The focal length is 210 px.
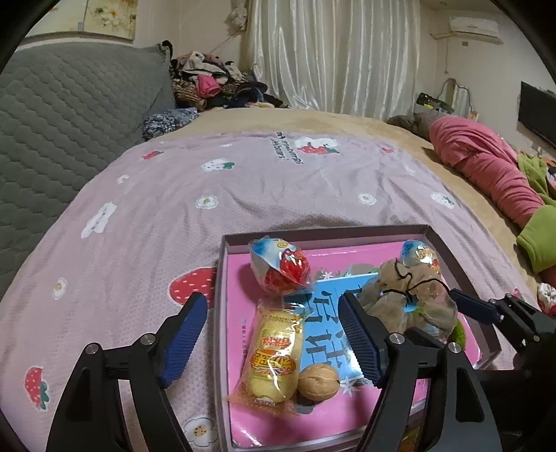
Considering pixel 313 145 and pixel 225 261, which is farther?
pixel 313 145

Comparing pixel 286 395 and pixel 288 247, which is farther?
pixel 288 247

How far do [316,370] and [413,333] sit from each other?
7.7 centimetres

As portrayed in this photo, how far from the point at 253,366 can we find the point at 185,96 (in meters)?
1.538

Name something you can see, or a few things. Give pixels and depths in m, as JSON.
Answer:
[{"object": "tray", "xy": [445, 255], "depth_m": 0.238}]

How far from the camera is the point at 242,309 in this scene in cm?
20.5

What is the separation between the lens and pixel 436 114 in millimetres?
1734

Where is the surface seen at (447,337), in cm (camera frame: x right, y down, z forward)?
(16.0, 9.2, 13.5)

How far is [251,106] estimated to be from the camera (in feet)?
4.526

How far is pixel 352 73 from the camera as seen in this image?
1.795 m

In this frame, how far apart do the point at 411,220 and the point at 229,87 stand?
1.573 metres

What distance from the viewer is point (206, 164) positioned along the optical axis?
436mm

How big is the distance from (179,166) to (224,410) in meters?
0.463

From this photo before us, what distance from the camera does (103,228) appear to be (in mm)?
273

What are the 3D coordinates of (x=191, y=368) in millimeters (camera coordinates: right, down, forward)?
(-74, 116, 155)

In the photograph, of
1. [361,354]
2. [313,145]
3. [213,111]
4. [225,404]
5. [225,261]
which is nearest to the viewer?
[361,354]

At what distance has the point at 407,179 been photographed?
435mm

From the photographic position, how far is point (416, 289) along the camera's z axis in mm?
162
